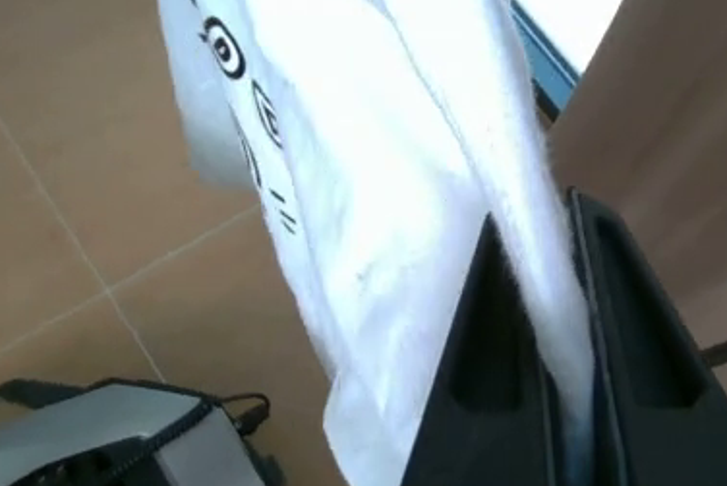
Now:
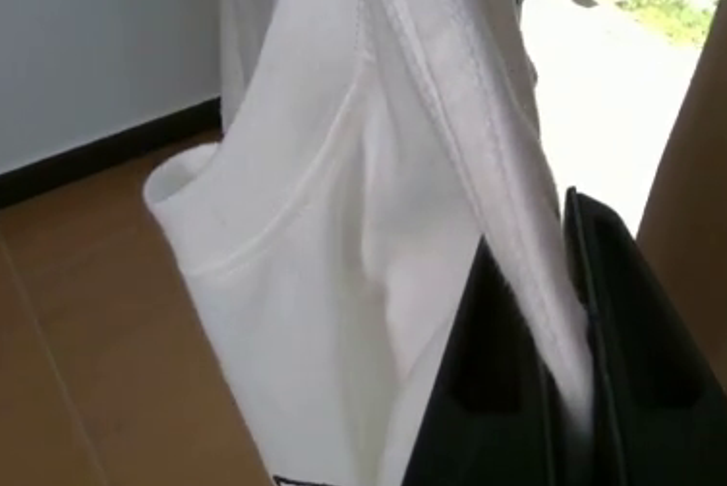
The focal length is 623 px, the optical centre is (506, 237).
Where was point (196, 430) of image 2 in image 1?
[142, 161]
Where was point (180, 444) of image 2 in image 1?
[127, 173]
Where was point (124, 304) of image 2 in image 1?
[46, 19]
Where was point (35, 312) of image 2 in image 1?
out of view
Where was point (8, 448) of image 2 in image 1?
out of view
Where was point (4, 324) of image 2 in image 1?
out of view
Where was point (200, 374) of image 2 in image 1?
[141, 104]
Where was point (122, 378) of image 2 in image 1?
[56, 100]
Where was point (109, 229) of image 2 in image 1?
out of view
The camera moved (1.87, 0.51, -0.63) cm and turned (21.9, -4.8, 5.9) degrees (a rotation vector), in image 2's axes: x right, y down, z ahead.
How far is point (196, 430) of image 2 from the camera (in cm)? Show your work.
Match in image 1: (142, 161)
Lens distortion: small
Corrected for the turn = (142, 161) rotated by (-21.9, 4.8, -5.9) degrees = (204, 437)
Shift in x = 204 - 196 = 8 px, too small to triangulate
Estimated depth ≈ 123.5 cm
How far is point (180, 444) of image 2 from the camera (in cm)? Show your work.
Match in image 1: (127, 173)
Lens distortion: small
Corrected for the turn = (127, 173) rotated by (-21.9, 4.8, -5.9) degrees = (188, 451)
Shift in x = 188 - 180 = 8 px, too small to triangulate
Estimated depth ≈ 121.5 cm
